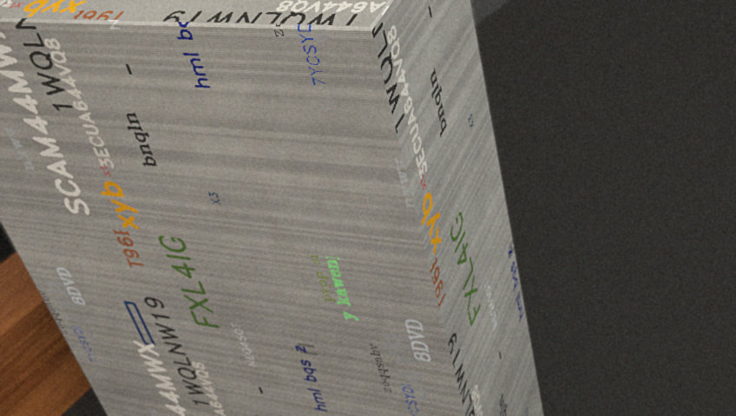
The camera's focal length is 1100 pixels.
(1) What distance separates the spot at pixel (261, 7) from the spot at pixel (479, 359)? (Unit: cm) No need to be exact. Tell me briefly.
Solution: Somewhere around 13 cm.
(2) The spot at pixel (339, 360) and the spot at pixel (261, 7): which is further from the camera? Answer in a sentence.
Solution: The spot at pixel (339, 360) is further away.
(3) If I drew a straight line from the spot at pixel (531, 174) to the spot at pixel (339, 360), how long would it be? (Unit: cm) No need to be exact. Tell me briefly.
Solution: 23 cm or so.
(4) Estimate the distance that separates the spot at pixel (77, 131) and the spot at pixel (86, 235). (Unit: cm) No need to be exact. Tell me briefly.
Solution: Around 5 cm.
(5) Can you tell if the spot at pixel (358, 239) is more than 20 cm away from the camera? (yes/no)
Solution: yes
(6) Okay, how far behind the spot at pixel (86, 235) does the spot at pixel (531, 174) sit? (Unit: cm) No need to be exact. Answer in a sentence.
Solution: It's 19 cm deeper.
